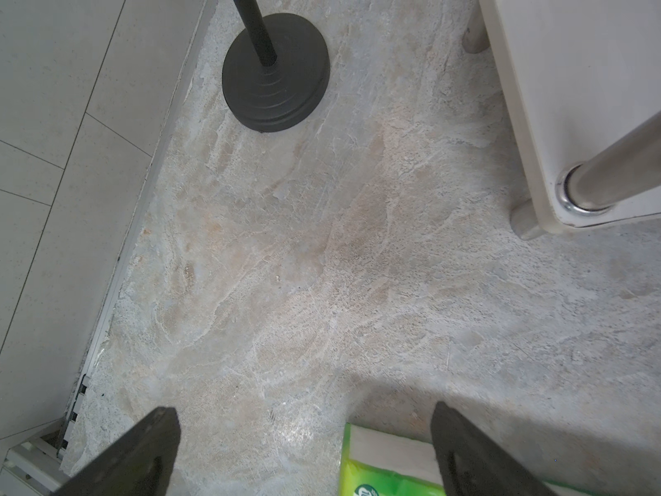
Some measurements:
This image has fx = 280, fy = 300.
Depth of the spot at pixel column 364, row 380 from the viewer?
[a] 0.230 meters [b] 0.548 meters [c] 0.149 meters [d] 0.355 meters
a

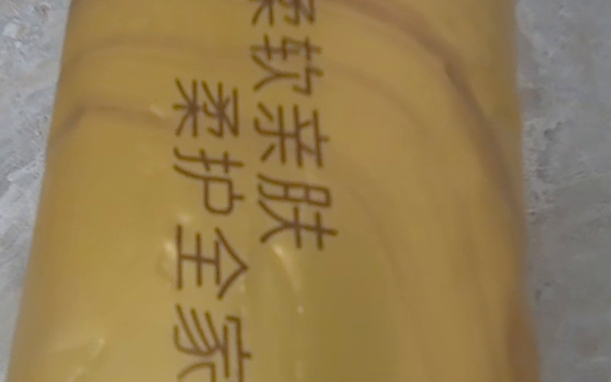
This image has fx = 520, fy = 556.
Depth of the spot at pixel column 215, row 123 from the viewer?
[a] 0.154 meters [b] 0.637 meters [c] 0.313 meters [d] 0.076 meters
d

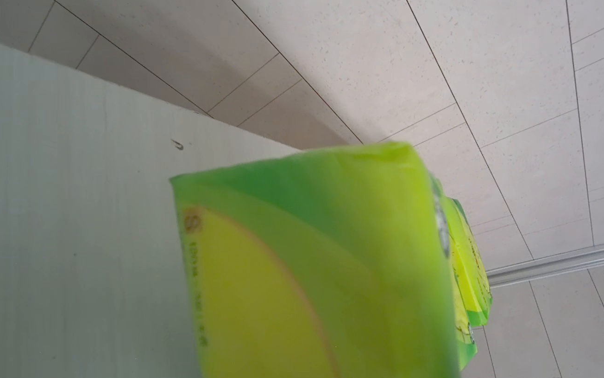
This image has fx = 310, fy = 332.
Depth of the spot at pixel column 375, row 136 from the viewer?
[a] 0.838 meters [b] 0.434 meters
b

